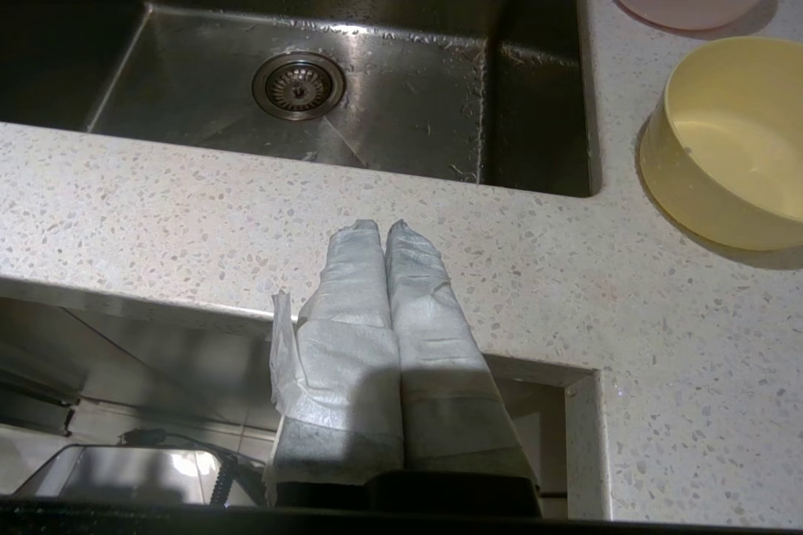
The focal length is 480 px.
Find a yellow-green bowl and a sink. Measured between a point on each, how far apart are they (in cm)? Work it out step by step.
Yellow-green bowl: at (726, 140), depth ≈ 27.9 cm
Sink: at (377, 112), depth ≈ 58.7 cm
Gap in the image plane ≈ 21.5 cm
Depth gap = 58.7 - 27.9 = 30.8 cm
Total distance = √(gap in the image plane² + depth gap²) = √(21.5² + 30.8²) = 37.6 cm
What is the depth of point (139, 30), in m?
0.646
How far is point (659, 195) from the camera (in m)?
0.258
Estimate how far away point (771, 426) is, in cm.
20.8
